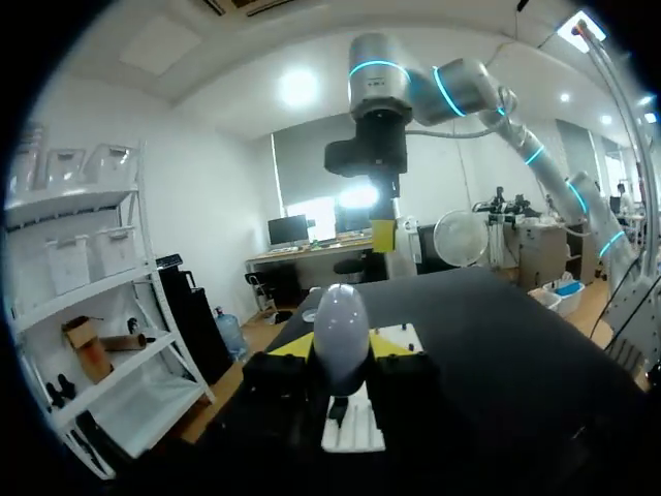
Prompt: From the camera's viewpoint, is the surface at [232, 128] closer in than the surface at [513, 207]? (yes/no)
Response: no

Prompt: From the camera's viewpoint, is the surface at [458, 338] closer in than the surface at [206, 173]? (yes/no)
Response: yes

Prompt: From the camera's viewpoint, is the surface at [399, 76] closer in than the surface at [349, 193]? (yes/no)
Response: yes

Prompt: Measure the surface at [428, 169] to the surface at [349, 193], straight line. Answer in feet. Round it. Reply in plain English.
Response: It's about 4 feet.

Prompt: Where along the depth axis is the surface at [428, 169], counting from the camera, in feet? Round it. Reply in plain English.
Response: 9 feet.

